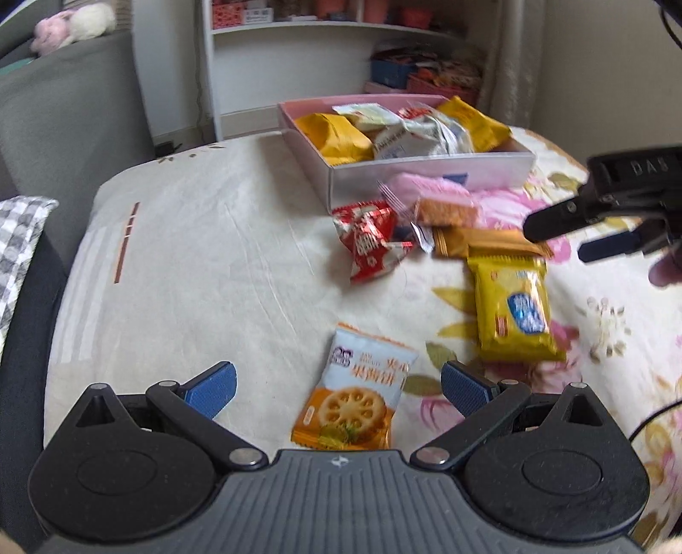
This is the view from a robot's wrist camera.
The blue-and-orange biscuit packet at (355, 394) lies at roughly 15.4cm from the camera.
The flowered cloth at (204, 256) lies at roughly 22.6cm from the camera.
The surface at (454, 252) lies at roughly 23.6cm from the camera.
